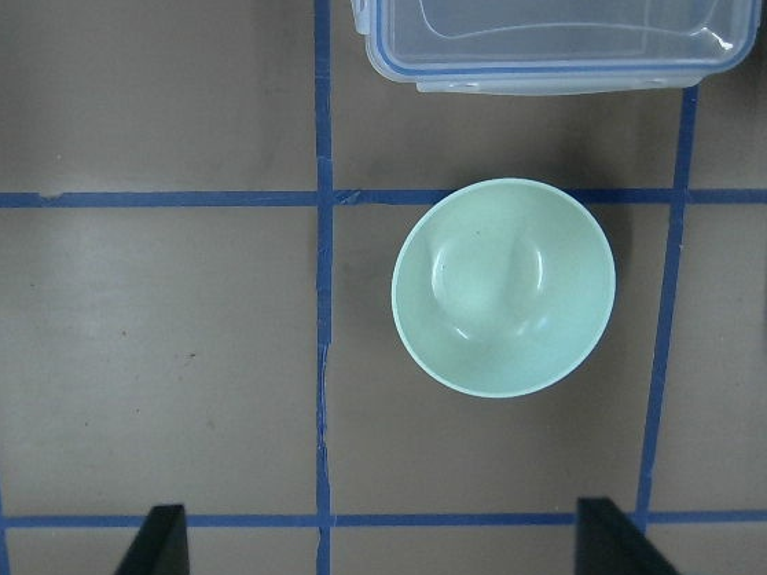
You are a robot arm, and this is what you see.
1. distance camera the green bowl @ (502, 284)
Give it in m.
0.432 metres
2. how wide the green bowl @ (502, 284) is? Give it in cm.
13.3 centimetres
